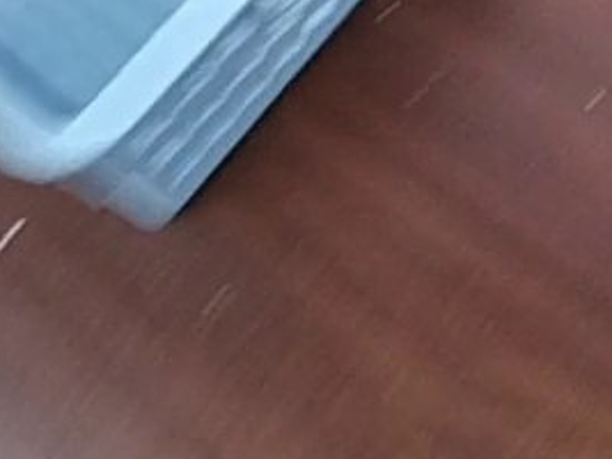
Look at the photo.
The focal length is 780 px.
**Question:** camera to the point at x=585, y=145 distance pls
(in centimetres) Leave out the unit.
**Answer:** 22.0

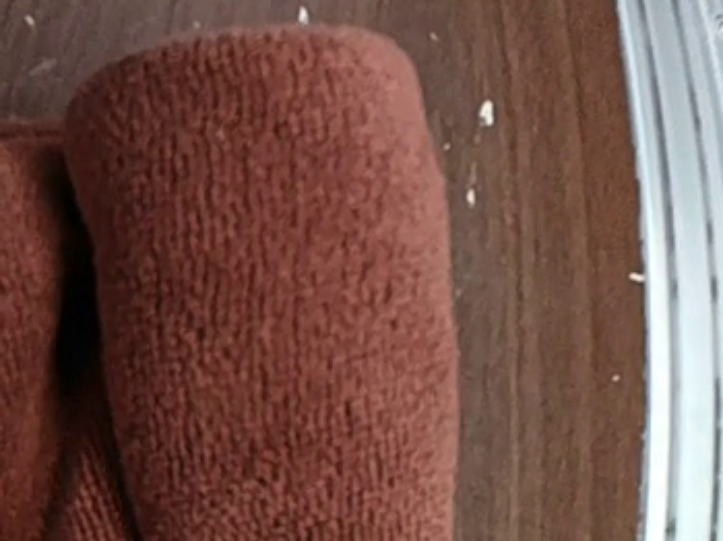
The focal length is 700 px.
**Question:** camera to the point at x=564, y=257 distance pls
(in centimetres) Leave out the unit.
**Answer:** 17.5

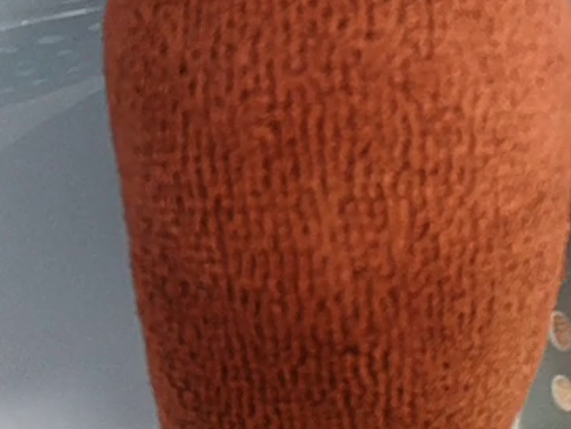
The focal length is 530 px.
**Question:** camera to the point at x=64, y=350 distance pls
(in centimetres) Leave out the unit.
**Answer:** 11.0

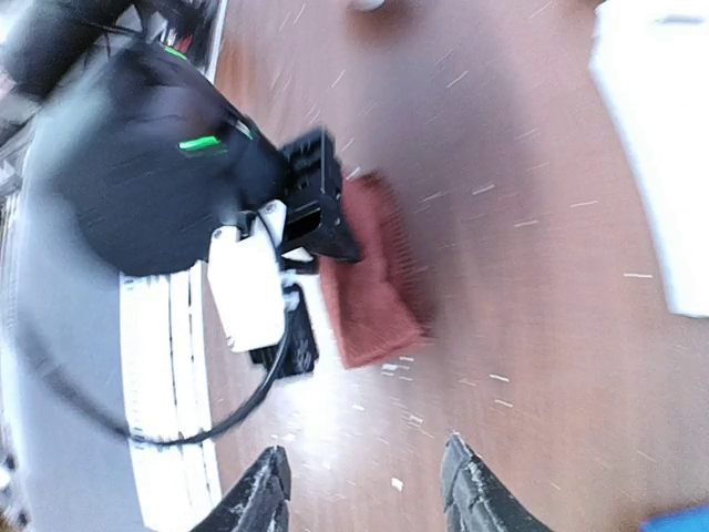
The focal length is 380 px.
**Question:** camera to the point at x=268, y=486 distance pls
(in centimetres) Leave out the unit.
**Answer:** 7.1

